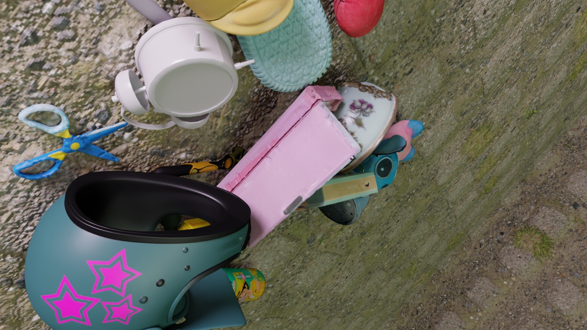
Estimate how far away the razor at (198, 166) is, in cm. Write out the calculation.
Opposite edges: (153, 173), (244, 149)
Physical size across the line of sight ≈ 13.6 cm
Size in pixels = √((244 − 153)² + (173 − 149)²) = 94 px
Focal length ≈ 420 px
Distance from the camera = focal length × physical size ÷ size in pixels = 420 × 13.6 ÷ 94 = 60.8 cm
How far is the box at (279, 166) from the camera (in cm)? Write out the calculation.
Opposite edges: (332, 86), (249, 246)
Physical size across the line of sight ≈ 26.0 cm
Size in pixels = √((332 − 249)² + (246 − 86)²) = 180 px
Distance from the camera = focal length × physical size ÷ size in pixels = 420 × 26.0 ÷ 180 = 60.7 cm
